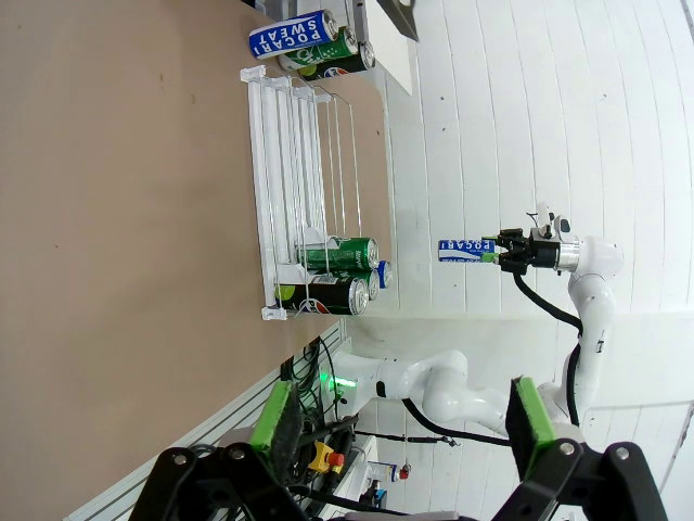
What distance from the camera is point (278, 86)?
0.59 m

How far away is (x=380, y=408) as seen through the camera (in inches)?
90.76

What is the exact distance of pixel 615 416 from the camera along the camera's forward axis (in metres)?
1.78

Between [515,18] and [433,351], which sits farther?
[433,351]

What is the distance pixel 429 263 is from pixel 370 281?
62.14 inches

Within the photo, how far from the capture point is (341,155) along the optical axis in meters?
0.86

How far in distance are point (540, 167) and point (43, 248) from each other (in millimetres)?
2016

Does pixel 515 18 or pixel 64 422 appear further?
pixel 515 18

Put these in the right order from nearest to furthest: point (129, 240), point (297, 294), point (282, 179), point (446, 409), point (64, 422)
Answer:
point (64, 422)
point (129, 240)
point (297, 294)
point (282, 179)
point (446, 409)

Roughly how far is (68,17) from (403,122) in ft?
6.49

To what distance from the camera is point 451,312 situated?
211.7 cm

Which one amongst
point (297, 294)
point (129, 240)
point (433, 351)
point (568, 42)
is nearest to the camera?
point (129, 240)

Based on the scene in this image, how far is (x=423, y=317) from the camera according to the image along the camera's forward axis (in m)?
2.20

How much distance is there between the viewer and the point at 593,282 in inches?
29.55

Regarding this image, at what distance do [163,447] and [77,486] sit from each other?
0.12 m

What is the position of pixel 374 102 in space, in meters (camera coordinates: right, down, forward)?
(0.084, -0.472, 1.080)

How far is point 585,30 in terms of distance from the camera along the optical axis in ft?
5.00

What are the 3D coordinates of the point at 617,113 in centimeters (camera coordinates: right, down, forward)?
(138.1, -76.7, 155.2)

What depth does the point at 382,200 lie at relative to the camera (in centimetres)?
113.7

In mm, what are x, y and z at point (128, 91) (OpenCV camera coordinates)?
(-230, -183, 343)

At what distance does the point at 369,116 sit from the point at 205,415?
862mm

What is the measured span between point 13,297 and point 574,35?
7.607ft
